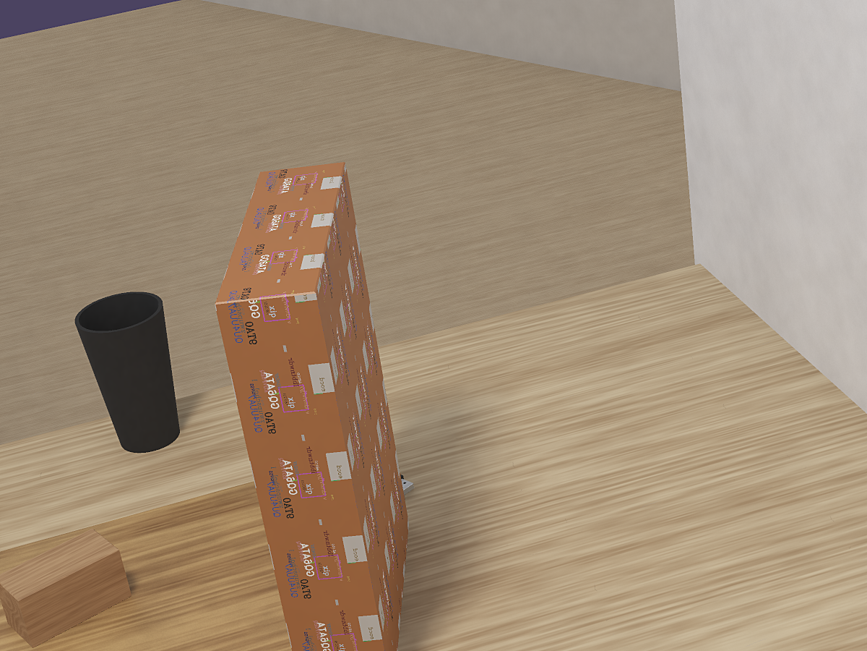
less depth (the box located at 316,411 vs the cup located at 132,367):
box
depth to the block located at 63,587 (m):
1.102
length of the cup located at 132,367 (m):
0.124
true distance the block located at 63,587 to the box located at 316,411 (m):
0.284
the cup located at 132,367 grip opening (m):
0.058
